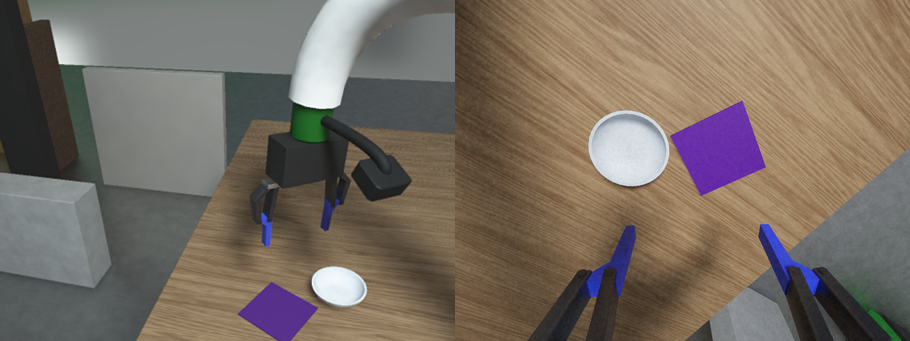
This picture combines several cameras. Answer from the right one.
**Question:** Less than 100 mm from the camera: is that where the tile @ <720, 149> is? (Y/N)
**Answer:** N

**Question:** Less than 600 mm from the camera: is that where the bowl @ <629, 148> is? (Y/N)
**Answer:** Y

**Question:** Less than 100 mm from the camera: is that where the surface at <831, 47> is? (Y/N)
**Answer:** N

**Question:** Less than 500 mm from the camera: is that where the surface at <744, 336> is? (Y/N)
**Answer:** N

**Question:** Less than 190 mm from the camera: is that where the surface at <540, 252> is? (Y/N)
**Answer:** N

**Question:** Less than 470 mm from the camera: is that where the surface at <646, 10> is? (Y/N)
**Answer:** Y

